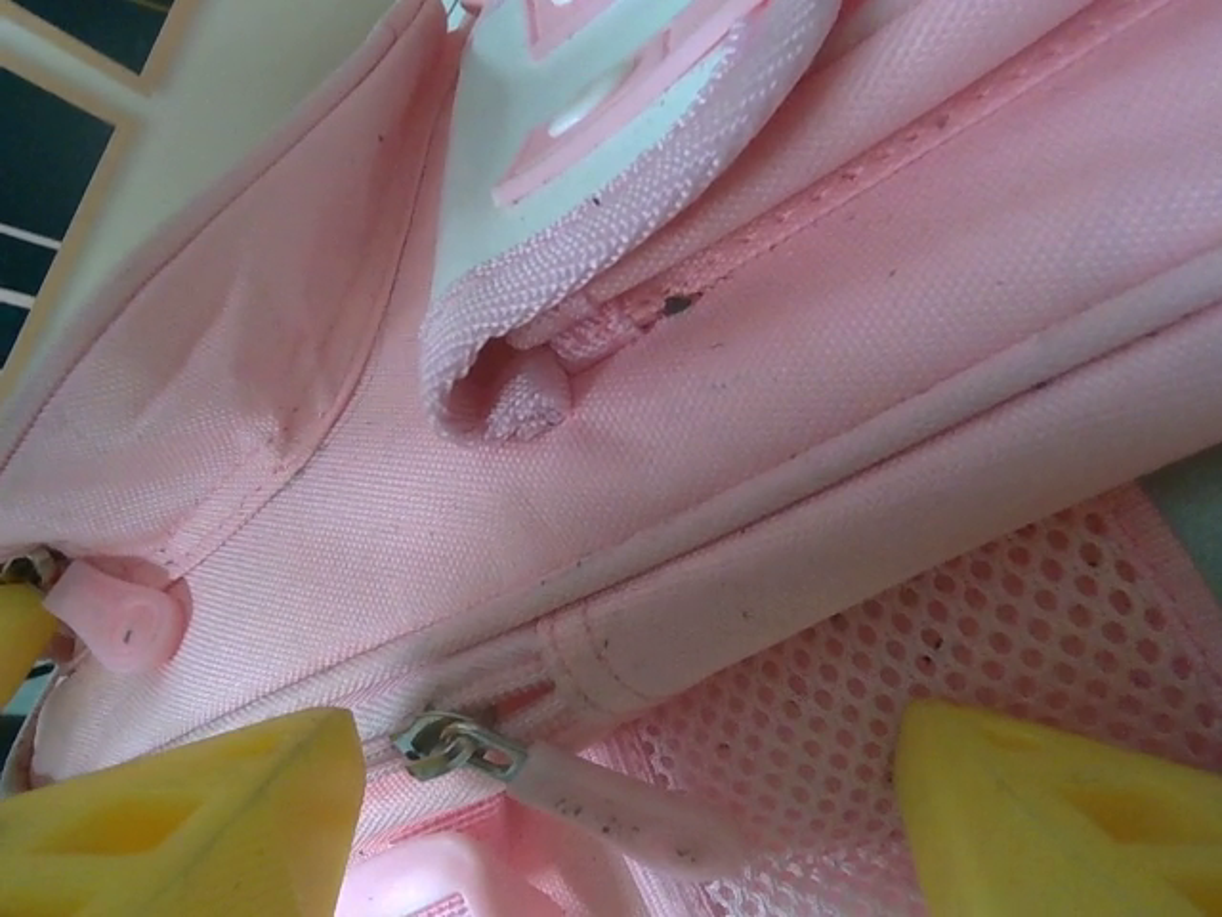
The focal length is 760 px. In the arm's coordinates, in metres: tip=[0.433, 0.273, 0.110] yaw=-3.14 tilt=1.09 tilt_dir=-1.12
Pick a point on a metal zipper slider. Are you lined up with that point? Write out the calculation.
Metal zipper slider: pixel (449, 742)
Where the gripper would land if it went straight down: (684, 751)
Offset right in the picture ≈ -0.019 m
Offset up in the picture ≈ 0.001 m
Picture right, in the arm's axes = (cos(yaw), sin(yaw)) = (cos(-3.14), sin(-3.14)) = (-1.000, -0.002)
Picture up, in the arm's axes = (-sin(yaw), cos(yaw)) = (0.002, -1.000)
Move = offset right × picture right + offset up × picture up = -0.019 × (-1.000, -0.002) + 0.001 × (0.002, -1.000) = (0.019, -0.001) m
Target = tip + move = (0.433, 0.273) + (0.019, -0.001) = (0.452, 0.272) m
Length of the move = √(0.019² + (-0.001)²) = 0.019 m
Lined up (within 0.02 m)? 0.019 < 0.02, so yes
